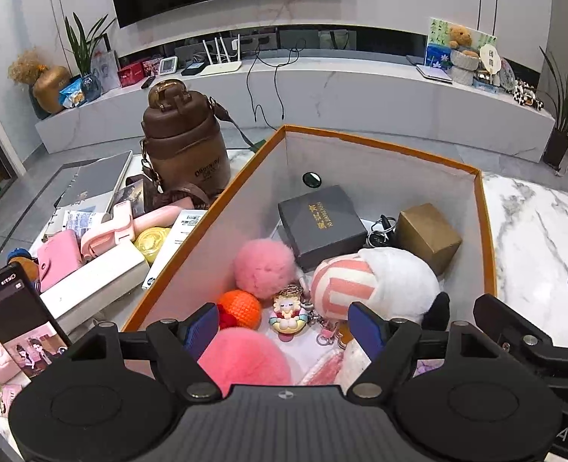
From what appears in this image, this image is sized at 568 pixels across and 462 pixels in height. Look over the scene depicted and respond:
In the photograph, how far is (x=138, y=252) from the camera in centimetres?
28.6

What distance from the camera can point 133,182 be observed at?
0.41m

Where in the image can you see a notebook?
(95, 181)

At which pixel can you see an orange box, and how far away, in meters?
[486,230], 0.181 meters

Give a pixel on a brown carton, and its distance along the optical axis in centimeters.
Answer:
(429, 236), 24.3 centimeters

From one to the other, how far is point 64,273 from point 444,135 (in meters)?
1.50

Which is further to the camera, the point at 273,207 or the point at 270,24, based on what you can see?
the point at 270,24

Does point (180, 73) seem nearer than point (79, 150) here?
Yes

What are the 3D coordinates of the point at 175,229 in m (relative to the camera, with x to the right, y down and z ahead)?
(-0.128, -0.003, 0.316)

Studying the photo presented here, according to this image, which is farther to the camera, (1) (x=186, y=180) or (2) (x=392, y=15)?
(2) (x=392, y=15)

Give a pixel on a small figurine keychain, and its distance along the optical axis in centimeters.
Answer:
(287, 315), 24.9 centimeters

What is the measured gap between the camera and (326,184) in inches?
12.92

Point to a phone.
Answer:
(19, 321)

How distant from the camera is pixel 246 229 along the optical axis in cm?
27.1

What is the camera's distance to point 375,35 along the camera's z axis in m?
1.14

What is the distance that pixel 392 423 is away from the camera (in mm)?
47

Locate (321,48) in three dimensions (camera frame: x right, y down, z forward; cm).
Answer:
(19.4, -95.5, 124.8)

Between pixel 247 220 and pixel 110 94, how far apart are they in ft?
5.49

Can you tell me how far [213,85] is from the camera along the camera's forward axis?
1.20 metres

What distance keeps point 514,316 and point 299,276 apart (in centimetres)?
20.4

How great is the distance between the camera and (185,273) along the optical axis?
0.20 meters

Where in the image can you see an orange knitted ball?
[242, 308]

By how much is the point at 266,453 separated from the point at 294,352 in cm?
21.5
